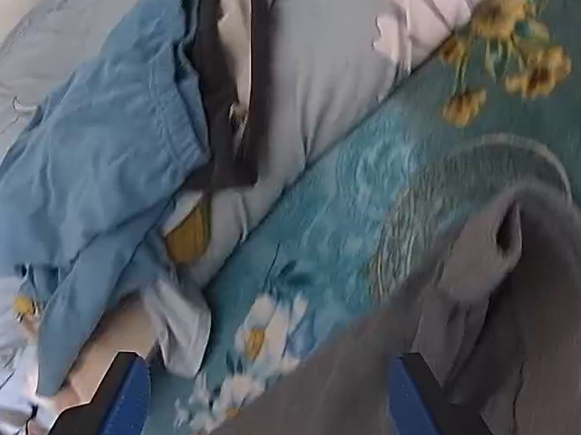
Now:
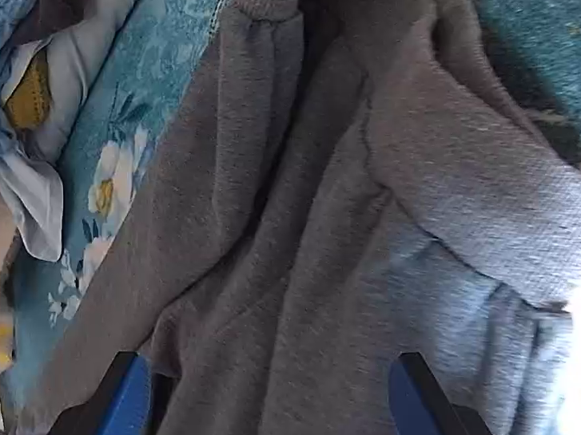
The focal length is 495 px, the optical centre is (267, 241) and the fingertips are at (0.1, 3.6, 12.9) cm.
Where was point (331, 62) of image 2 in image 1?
[498, 328]
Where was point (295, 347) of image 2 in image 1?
out of view
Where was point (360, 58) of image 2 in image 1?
[520, 328]
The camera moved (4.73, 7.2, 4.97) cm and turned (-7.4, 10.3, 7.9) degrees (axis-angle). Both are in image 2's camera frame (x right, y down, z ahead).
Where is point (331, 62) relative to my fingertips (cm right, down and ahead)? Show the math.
Match in image 1: (498, 328)
Lens distortion: too large to triangulate
Depth ≈ 18.9 cm
Right of the camera ≈ 2.6 cm
Down from the camera ≈ -7.2 cm
From the fingertips = (right, down, depth) - fingertips = (2.6, -7.2, 18.9) - (0.1, 3.6, 12.9) = (2.5, -10.8, 6.0) cm
If I closed now, would that point be between the fingertips? no
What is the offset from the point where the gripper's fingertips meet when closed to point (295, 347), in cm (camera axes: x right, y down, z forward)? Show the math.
Match in image 1: out of view, so can't triangulate
Depth ≈ 18.1 cm
Right of the camera = (x - centre x) · depth / focal length = (295 - 267) · 18.1 / 495 = 1.0 cm
Down from the camera = (y - centre y) · depth / focal length = (347 - 241) · 18.1 / 495 = 3.9 cm
From the fingertips = (right, down, depth) - fingertips = (1.0, 3.9, 18.1) - (0.1, 3.6, 12.9) = (0.9, 0.3, 5.2) cm
If I closed now, would that point be between the fingertips? no
